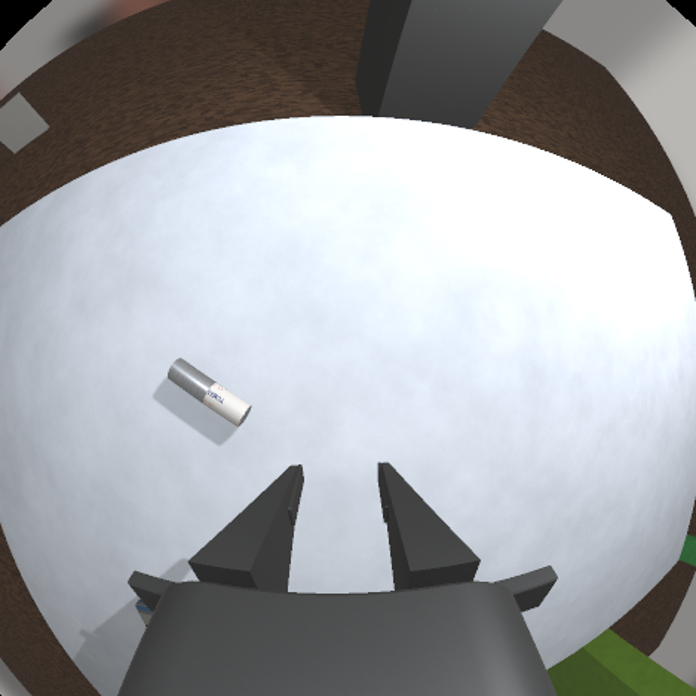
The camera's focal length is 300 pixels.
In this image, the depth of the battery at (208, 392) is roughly 0.188 m.
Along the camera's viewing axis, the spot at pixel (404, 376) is 0.220 m out.
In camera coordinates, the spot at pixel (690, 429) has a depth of 0.262 m.
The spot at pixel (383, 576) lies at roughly 0.199 m from the camera.
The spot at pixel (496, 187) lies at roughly 0.253 m from the camera.
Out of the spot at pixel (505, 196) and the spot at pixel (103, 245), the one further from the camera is the spot at pixel (505, 196).
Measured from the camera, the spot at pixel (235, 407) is 0.189 m away.
